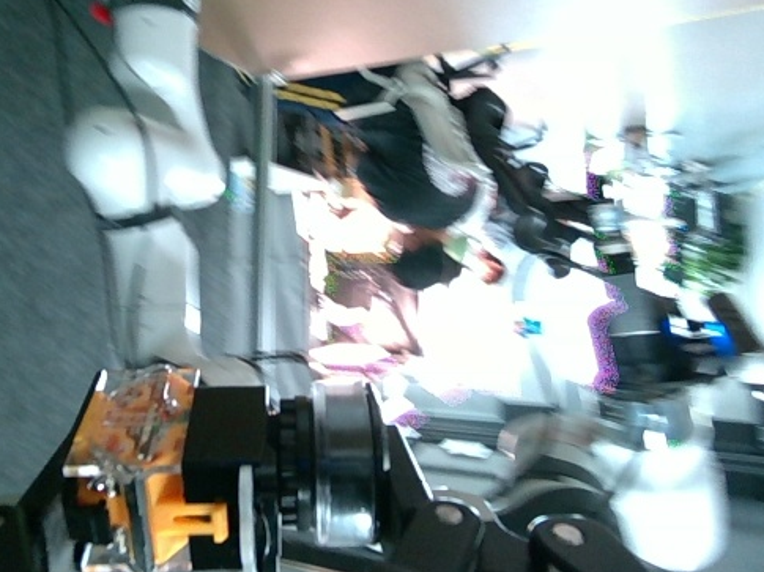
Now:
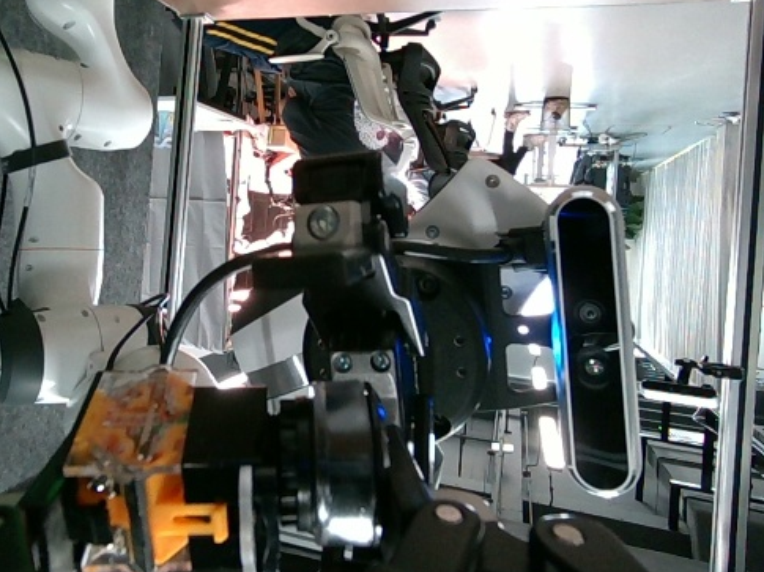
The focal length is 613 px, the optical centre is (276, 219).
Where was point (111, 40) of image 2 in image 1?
[191, 100]
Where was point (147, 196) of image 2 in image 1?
[228, 256]
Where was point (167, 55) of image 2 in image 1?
[239, 117]
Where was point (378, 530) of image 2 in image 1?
moved
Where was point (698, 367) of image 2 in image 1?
out of view
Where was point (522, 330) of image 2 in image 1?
moved
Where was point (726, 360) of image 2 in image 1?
out of view
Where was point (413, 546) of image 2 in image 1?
on the gripper
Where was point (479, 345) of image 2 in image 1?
moved
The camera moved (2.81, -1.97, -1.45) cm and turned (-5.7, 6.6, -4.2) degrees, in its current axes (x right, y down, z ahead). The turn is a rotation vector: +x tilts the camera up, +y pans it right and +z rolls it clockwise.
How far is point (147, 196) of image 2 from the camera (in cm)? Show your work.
Match in image 1: (228, 256)
Lens distortion: small
Corrected for the turn = (228, 256) rotated by (5.7, -6.6, 4.2) degrees = (156, 189)
Parallax in x = 156 - 147 = 9 px, too small to triangulate
Depth by eye ≈ 151.2 cm
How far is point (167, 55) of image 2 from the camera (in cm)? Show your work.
Match in image 1: (239, 117)
Lens distortion: small
Corrected for the turn = (239, 117) rotated by (5.7, -6.6, 4.2) degrees = (176, 46)
Parallax in x = 176 - 167 = 9 px, too small to triangulate
Depth by eye ≈ 160.5 cm
